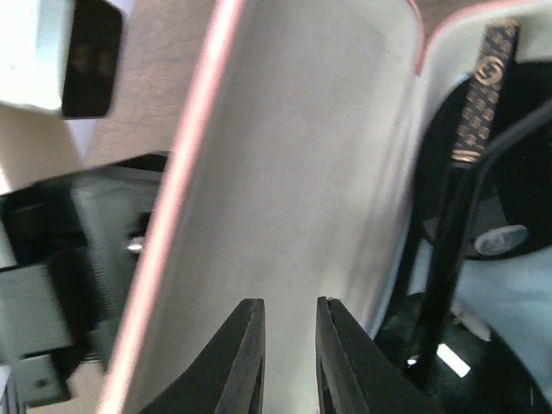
In gripper coordinates, how is the case at (x=320, y=83) offset from the fingertips? Measure in cm. Return JSON. Positive means right and up and forward.

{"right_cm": 0.9, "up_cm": 5.2, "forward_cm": 4.7}

